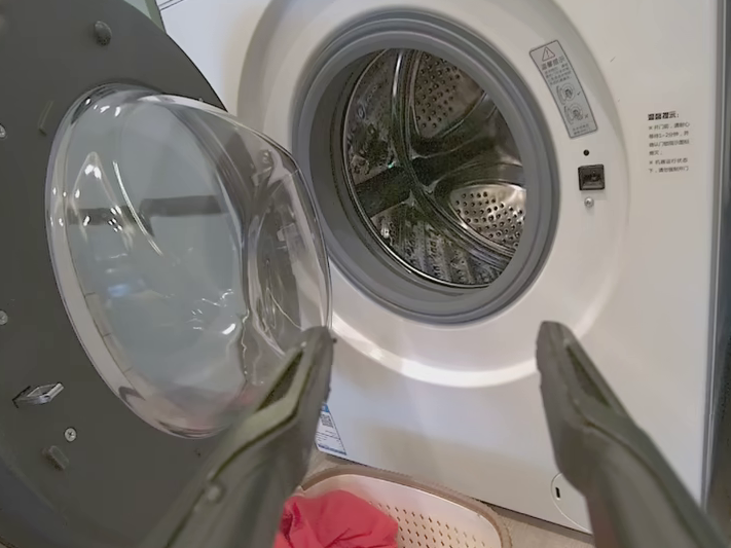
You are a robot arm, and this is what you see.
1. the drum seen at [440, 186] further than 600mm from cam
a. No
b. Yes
b. Yes
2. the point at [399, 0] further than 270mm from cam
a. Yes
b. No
a. Yes
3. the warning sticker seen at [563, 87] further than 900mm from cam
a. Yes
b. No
b. No
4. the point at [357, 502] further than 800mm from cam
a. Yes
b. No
b. No
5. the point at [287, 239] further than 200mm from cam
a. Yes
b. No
a. Yes
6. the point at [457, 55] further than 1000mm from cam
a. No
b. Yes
a. No
